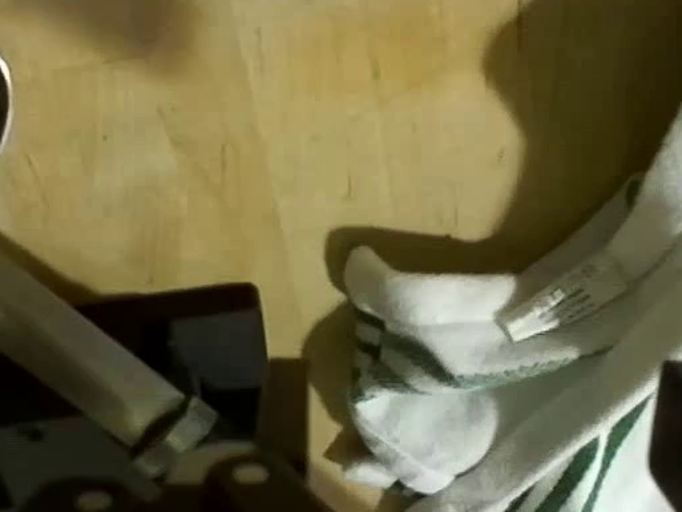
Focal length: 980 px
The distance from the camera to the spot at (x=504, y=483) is 31 centimetres.
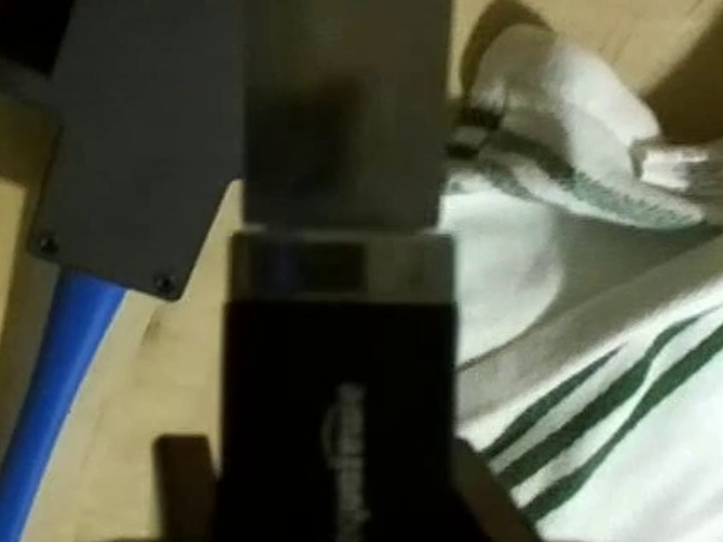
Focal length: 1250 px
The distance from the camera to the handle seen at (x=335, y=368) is 15 centimetres.
